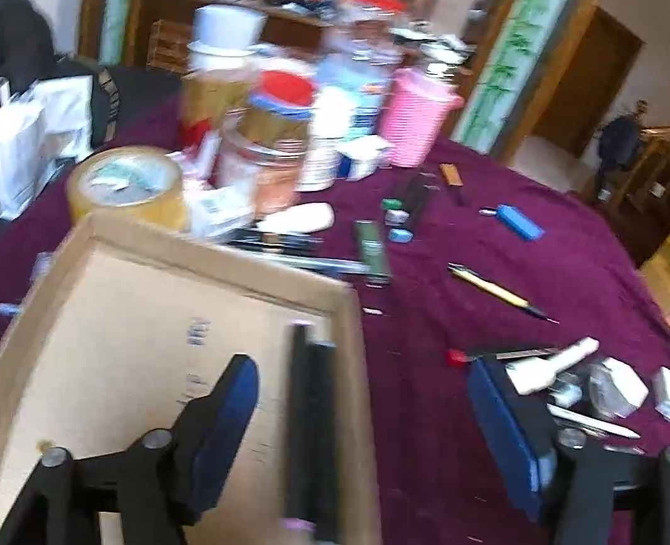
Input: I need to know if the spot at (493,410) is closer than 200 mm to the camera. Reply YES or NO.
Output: YES
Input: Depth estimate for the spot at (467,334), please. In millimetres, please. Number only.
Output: 334
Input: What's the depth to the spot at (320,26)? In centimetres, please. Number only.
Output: 98.6
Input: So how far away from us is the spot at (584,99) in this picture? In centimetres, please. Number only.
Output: 375.9
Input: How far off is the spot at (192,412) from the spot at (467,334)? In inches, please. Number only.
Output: 11.5
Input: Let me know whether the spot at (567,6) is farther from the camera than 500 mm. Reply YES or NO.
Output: YES
